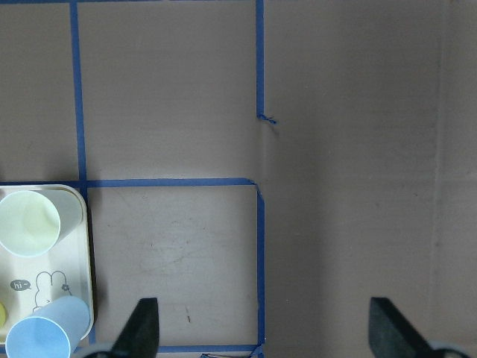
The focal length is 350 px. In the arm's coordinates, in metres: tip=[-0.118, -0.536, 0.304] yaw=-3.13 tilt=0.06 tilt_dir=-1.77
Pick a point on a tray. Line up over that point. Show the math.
Tray: at (35, 281)
Where the gripper would land: (248, 209)
Error right in the picture ≈ -0.301 m
Error up in the picture ≈ -0.095 m
Picture right, in the arm's axes = (cos(yaw), sin(yaw)) = (cos(-3.13), sin(-3.13)) = (-1.000, -0.012)
Picture up, in the arm's axes = (-sin(yaw), cos(yaw)) = (0.012, -1.000)
Move = error right × picture right + error up × picture up = -0.301 × (-1.000, -0.012) + (-0.095) × (0.012, -1.000) = (0.300, 0.099) m
Goal = tip + move = (-0.118, -0.536) + (0.300, 0.099) = (0.182, -0.437) m
Length of the move = √(0.300² + 0.099²) = 0.316 m
Lined up already (within 0.02 m)? 0.316 ≥ 0.02, so no
